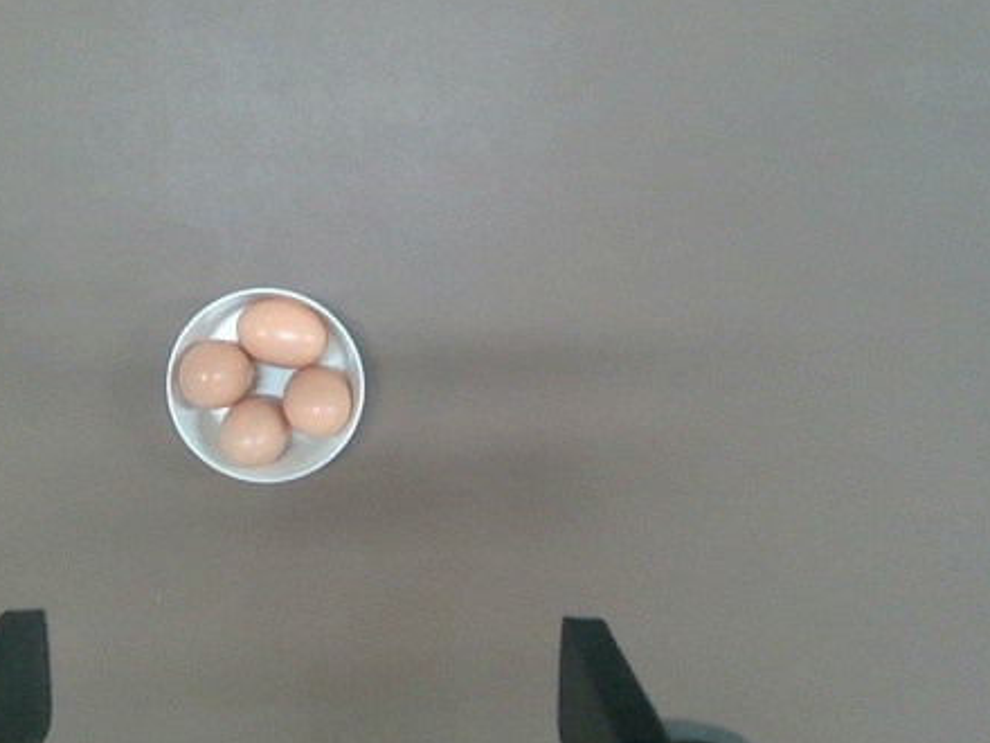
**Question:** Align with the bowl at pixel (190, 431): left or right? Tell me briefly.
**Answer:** To center on the bowl at pixel (190, 431), the arm must translate left.

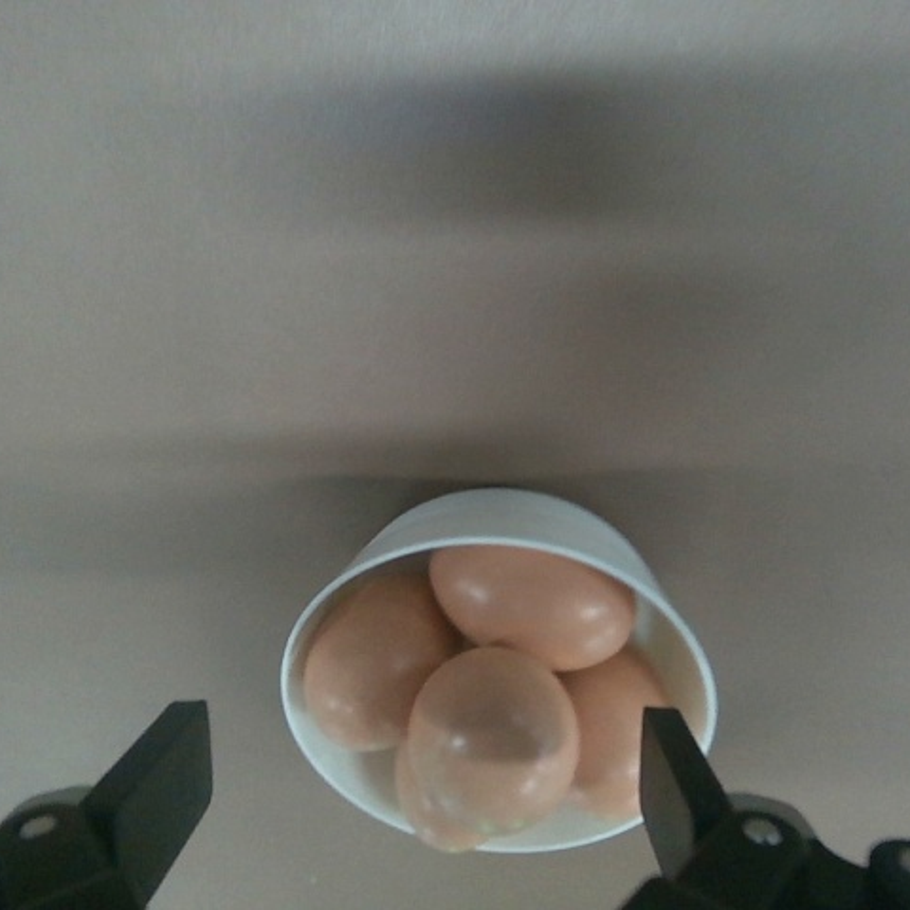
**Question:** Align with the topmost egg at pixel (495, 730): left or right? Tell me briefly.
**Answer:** To center on the topmost egg at pixel (495, 730), the arm must translate right.

